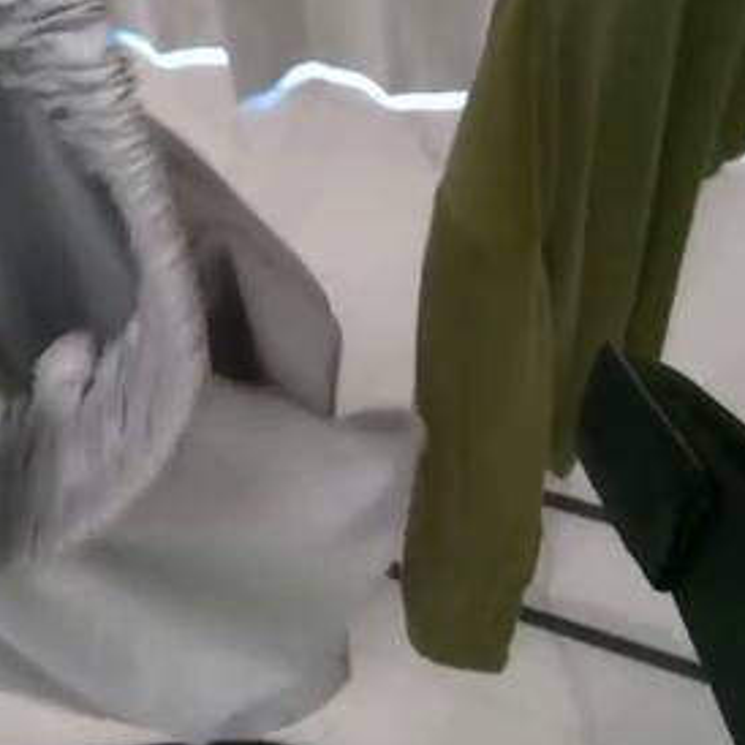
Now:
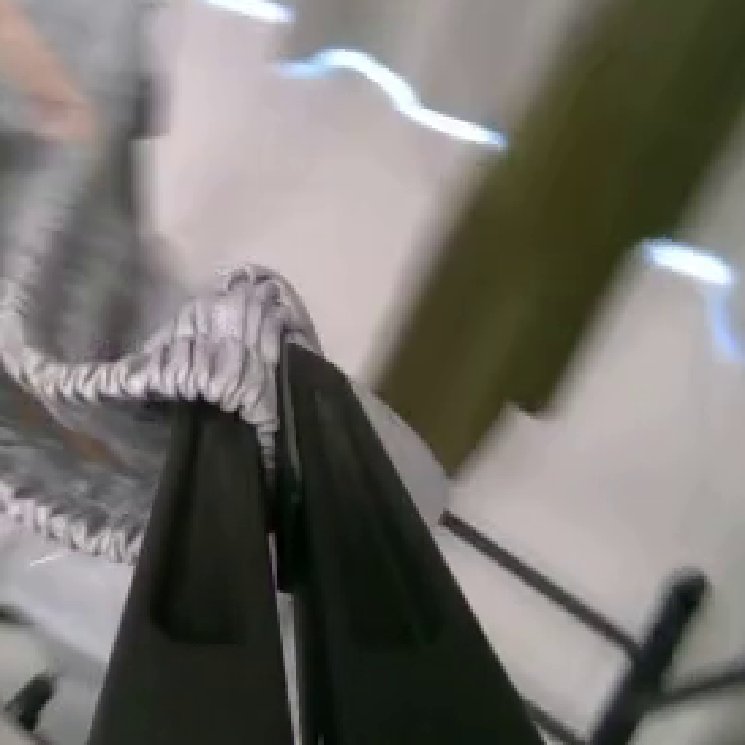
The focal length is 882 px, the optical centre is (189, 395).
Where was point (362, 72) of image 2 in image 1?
[326, 78]
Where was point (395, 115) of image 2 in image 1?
[373, 108]
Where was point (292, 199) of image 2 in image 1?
[301, 231]
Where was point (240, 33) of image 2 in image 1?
[201, 83]
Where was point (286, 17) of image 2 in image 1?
[228, 58]
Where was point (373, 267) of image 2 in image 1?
[407, 271]
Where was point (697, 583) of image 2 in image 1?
out of view
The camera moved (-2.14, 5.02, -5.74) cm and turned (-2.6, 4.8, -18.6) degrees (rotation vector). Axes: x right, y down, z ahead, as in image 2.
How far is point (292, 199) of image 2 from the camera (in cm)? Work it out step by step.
Same point in image 1: (301, 231)
Lens distortion: small
Without the rotation = (301, 231) rotated by (2.6, -4.8, 18.6) degrees = (281, 224)
Disparity in y = 224 − 199 = 25 px
Pixels from centre = 224 − 395 = -171 px
Depth = (focal length × move down − pixels from centre × move ahead) / disparity = (882 × 5.02 − (-171) × (-5.74)) / 25 = (4427.64 − 981.54) / 25 = 3446.1 / 25 = 137.8 cm
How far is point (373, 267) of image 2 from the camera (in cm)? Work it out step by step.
Same point in image 1: (407, 271)
Lens distortion: small
Without the rotation = (407, 271) rotated by (2.6, -4.8, 18.6) degrees = (366, 297)
Disparity in y = 297 − 267 = 30 px
Pixels from centre = 297 − 395 = -98 px
Depth = (focal length × move down − pixels from centre × move ahead) / disparity = (882 × 5.02 − (-98) × (-5.74)) / 30 = (4427.64 − 562.52) / 30 = 3865.12 / 30 = 128.8 cm
